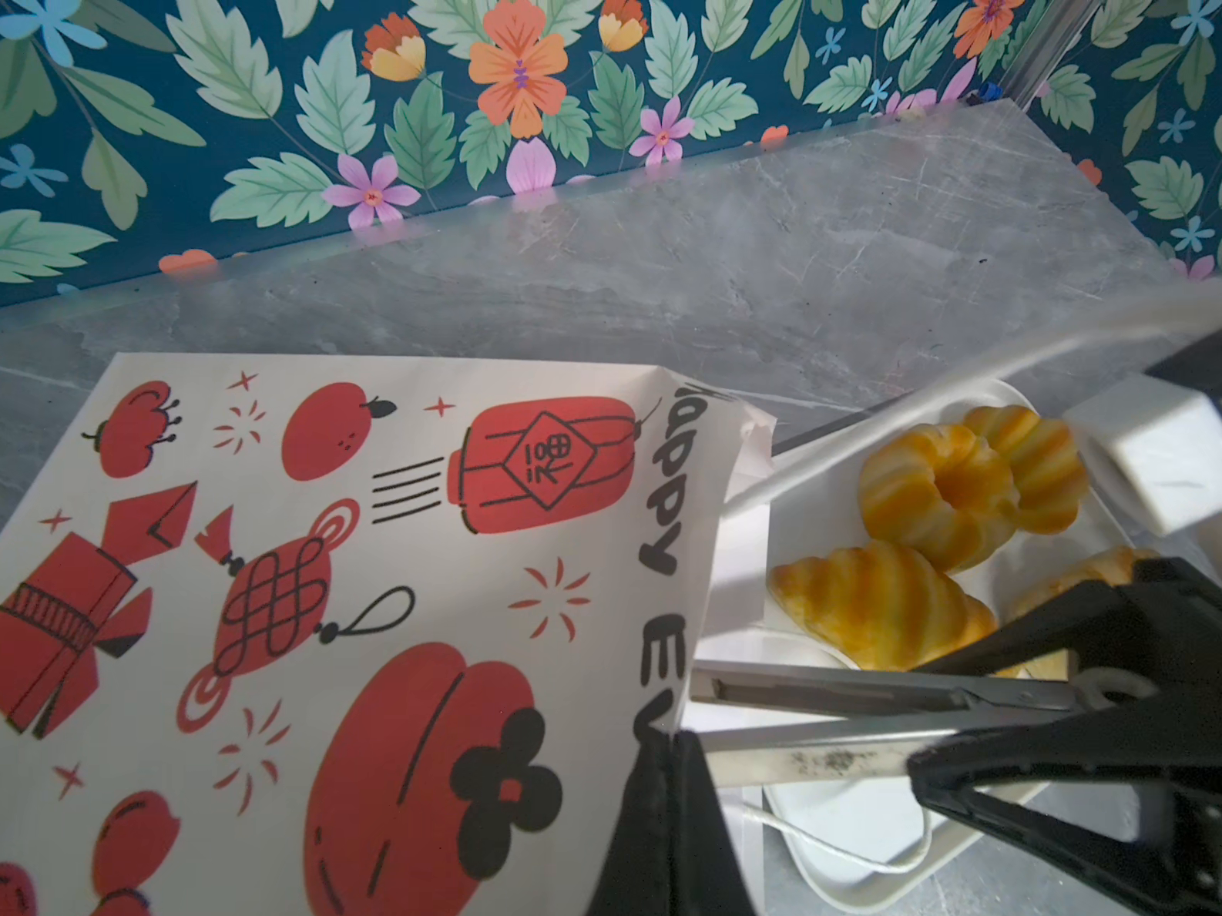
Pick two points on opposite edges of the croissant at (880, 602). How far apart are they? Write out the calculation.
True size ≈ 6.7 cm
Edge pixels: (842, 651), (919, 554)
Size in the image = √((919 - 842)² + (651 - 554)²) = 124 px
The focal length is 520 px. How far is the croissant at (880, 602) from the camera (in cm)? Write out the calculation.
Depth = focal length · true size / size in the image = 520 · 6.7 / 124 = 28.1 cm
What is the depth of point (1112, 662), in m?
0.171
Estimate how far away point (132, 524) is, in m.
0.194
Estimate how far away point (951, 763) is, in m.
0.152
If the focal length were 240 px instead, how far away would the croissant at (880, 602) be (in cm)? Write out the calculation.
Depth = focal length · true size / size in the image = 240 · 6.7 / 124 = 13.0 cm
